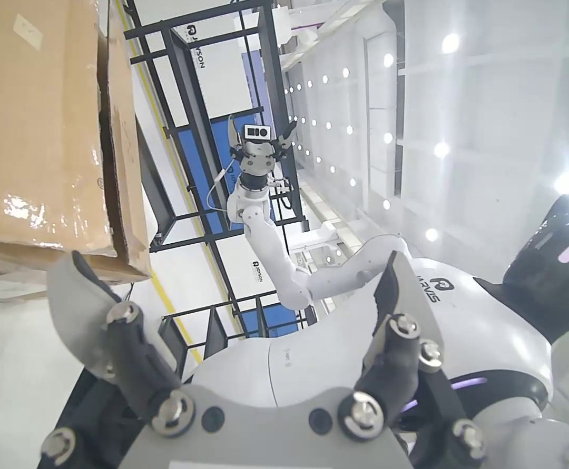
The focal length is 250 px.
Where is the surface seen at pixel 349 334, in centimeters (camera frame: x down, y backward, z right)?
(18.5, -46.6, 11.9)

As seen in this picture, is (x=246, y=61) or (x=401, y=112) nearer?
(x=246, y=61)

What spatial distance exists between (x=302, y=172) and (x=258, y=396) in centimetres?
723.1

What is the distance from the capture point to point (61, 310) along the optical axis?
7.1 cm

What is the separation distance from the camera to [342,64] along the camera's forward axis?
19.202 feet

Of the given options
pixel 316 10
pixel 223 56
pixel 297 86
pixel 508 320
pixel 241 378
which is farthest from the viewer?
pixel 297 86

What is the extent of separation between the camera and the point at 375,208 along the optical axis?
617.5 cm

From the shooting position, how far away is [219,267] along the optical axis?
3.462 metres

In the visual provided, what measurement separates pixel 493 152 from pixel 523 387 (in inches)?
198.44

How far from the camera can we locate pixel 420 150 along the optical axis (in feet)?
16.732

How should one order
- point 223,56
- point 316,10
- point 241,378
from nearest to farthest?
point 241,378, point 223,56, point 316,10

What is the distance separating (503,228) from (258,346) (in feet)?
16.930

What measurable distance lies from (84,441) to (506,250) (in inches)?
219.11

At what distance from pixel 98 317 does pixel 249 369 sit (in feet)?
1.572

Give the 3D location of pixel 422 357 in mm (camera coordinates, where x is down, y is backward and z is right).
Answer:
(37, -76, 42)

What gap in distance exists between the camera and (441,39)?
4.252 m

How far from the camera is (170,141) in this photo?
2916 mm

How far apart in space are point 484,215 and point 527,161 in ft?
3.324

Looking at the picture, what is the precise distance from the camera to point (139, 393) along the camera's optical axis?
2.33 inches

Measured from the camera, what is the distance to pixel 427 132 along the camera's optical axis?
16.107 feet

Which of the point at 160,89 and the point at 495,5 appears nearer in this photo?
the point at 160,89

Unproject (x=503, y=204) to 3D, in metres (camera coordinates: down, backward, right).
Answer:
(-0.483, -4.103, 3.518)

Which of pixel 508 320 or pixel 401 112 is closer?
pixel 508 320
